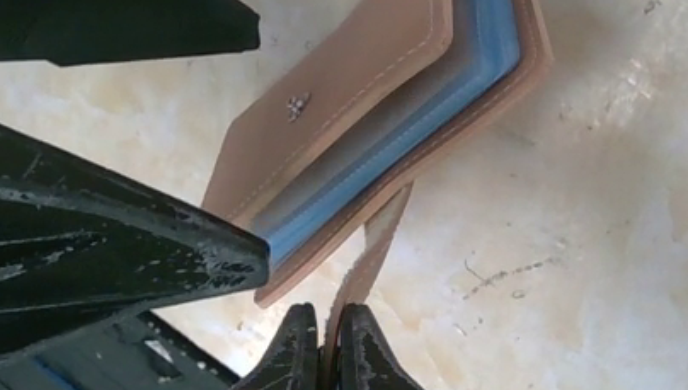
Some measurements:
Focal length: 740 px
- Of the two, point column 188, row 198 and point column 438, row 310, which one is farther back? Answer in a sentence.
- Of point column 188, row 198 and point column 438, row 310, the one sitting further away is point column 188, row 198.
- Can you tell how far point column 48, row 298 is from the camera, in centimetres? Roughly is fine. Answer in a sentence.
- Point column 48, row 298 lies at roughly 15 centimetres from the camera.
- What's the depth of point column 300, row 225 in this frame, in centimetres? Roughly is fine. Answer in a sentence.
- The estimated depth of point column 300, row 225 from the camera is 18 centimetres.
- Looking at this photo, what's the depth of point column 297, row 7, in centimetres? Roughly is fine. Answer in a sentence.
- Relative to the camera, point column 297, row 7 sits at a depth of 24 centimetres.
- Please report the distance between the lens and point column 530, row 382. Answer in centimetres. Roughly is fine. Answer in a sentence.
- From where the picture was taken, point column 530, row 382 is about 23 centimetres away.
- Say the depth of point column 426, row 63. Answer in centimetres. Roughly is fine. Answer in a sentence.
- The z-distance from the camera to point column 426, row 63 is 15 centimetres.
